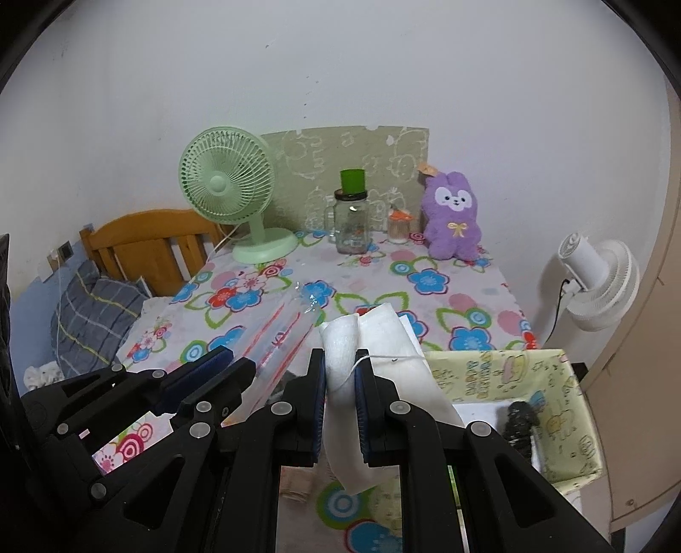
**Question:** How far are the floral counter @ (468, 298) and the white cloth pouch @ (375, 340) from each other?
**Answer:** 0.378 m

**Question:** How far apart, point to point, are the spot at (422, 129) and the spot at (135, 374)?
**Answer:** 0.673 m

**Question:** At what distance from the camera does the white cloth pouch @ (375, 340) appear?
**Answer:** 0.131 m

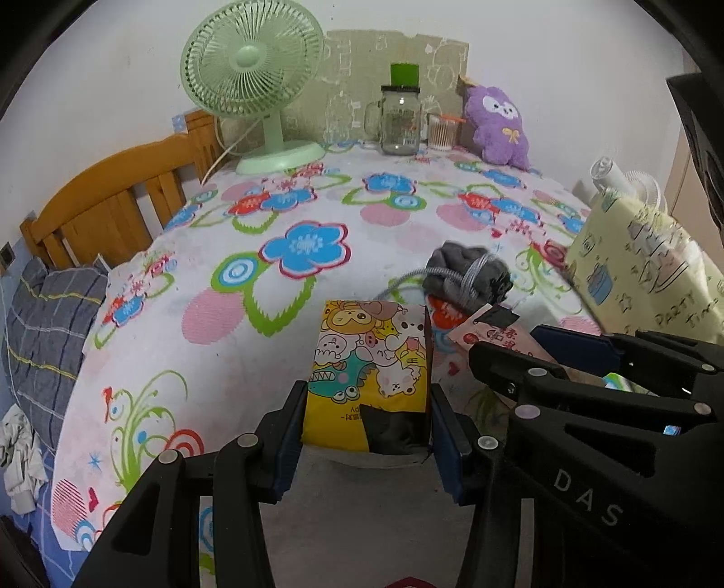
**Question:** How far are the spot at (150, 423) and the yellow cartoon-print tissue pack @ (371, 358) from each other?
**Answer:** 0.148 m

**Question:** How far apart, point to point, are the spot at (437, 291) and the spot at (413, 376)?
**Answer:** 0.095 m

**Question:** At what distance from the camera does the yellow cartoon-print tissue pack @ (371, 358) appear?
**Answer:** 0.113 m

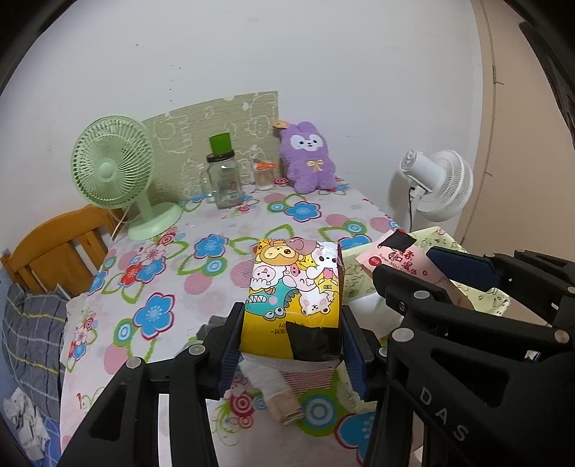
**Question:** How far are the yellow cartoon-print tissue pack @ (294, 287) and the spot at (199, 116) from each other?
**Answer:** 0.608 m

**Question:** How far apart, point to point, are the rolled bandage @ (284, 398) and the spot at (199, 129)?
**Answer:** 0.646 m

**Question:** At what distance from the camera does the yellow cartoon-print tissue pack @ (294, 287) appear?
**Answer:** 0.112 m

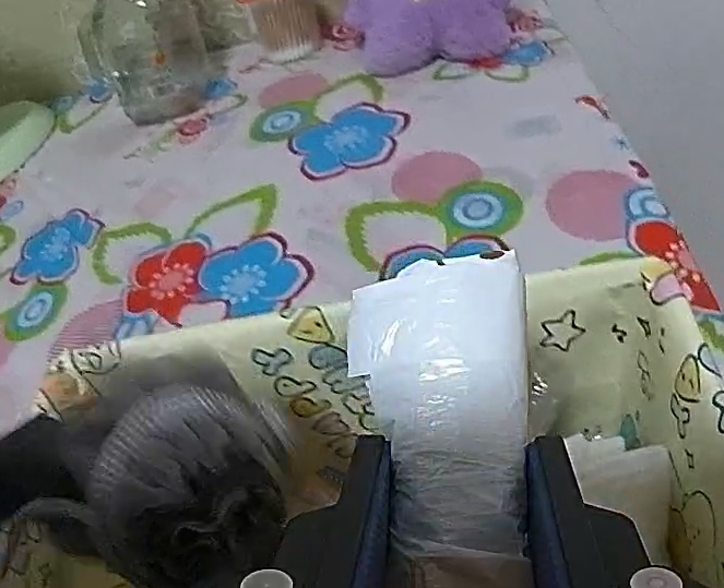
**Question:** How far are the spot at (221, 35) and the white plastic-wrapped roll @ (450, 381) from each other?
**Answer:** 0.608 m

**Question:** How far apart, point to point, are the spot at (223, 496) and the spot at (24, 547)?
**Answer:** 0.088 m

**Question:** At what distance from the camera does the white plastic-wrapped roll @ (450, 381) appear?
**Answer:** 0.117 m

